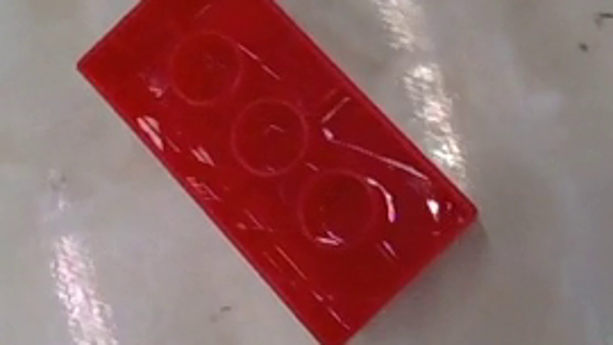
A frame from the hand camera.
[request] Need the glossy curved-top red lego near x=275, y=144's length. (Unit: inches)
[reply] It's 2.5 inches long.
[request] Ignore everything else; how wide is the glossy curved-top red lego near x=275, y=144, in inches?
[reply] That'd be about 1.2 inches.
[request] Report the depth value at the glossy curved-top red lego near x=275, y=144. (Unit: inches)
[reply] It's 5.6 inches away.
